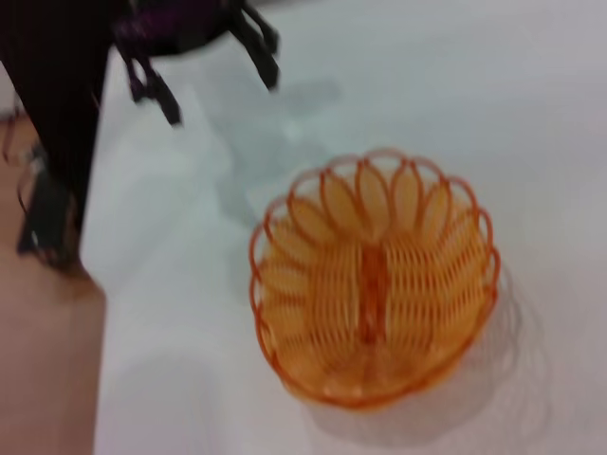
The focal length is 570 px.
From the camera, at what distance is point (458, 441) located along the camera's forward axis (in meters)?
0.294

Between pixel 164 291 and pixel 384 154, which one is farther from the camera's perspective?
pixel 384 154

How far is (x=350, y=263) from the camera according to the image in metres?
0.357

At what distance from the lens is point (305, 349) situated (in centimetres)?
31.3

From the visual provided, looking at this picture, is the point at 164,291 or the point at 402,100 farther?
the point at 402,100

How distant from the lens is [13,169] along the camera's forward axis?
185.0cm

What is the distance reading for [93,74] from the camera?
4.261 ft

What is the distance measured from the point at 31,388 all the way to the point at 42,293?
0.899ft

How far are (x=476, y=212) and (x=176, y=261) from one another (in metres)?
0.214

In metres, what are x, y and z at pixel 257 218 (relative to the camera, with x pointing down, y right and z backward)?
(-0.009, -0.040, -0.442)

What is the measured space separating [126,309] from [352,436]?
180 mm

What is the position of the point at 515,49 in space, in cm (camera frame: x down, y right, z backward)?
(-17.6, 20.1, -56.6)

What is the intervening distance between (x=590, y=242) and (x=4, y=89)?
2.051 m

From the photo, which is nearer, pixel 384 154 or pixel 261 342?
pixel 261 342

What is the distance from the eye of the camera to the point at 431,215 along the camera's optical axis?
1.192 ft

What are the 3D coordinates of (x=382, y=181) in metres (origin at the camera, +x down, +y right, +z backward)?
(-0.032, 0.049, -0.385)

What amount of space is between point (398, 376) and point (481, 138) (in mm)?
248

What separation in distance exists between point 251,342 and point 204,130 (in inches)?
10.02

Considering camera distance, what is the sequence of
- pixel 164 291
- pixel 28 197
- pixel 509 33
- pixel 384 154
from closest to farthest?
pixel 164 291 < pixel 384 154 < pixel 509 33 < pixel 28 197

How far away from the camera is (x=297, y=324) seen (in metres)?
0.324

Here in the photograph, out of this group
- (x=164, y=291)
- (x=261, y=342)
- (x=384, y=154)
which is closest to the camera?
(x=261, y=342)

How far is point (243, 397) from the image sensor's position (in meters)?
0.330

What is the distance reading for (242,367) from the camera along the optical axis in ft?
1.133
